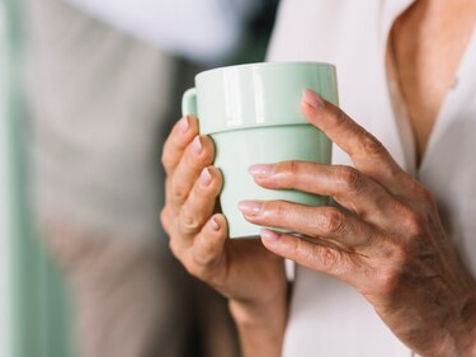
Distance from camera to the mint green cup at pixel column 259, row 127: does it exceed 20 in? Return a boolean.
True

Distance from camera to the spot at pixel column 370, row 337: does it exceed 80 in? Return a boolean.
False

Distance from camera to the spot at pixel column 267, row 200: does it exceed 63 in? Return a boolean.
False

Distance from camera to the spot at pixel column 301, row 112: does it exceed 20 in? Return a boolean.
True

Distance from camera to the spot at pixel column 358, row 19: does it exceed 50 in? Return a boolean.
False

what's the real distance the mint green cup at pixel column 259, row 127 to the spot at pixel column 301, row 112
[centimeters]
I get 2.5 cm.

